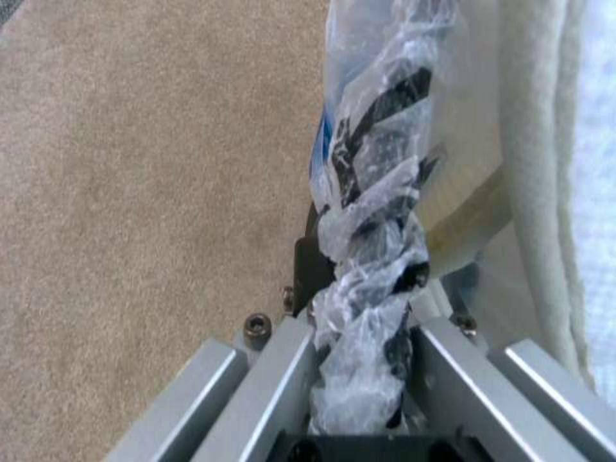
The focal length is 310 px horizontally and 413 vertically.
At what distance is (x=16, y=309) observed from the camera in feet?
1.052

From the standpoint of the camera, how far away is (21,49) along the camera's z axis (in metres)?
0.367

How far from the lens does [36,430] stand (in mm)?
304

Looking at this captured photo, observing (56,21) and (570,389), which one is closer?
(570,389)

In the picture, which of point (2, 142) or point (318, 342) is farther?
point (2, 142)

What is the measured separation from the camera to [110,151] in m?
0.355

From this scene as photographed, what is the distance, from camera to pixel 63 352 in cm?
31.7

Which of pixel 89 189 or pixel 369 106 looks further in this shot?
pixel 89 189

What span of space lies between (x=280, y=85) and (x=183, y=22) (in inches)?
5.55

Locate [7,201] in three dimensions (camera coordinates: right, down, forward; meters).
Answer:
(-0.330, -0.026, 0.336)

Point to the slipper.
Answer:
(557, 160)

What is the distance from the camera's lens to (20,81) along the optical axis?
14.17 inches

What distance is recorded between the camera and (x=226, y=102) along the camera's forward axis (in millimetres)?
384

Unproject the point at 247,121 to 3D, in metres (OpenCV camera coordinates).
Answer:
(-0.075, -0.103, 0.384)

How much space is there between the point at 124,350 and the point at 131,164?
156mm

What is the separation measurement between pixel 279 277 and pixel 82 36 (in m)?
0.333

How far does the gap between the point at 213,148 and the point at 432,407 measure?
0.340m

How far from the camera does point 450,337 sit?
0.278ft
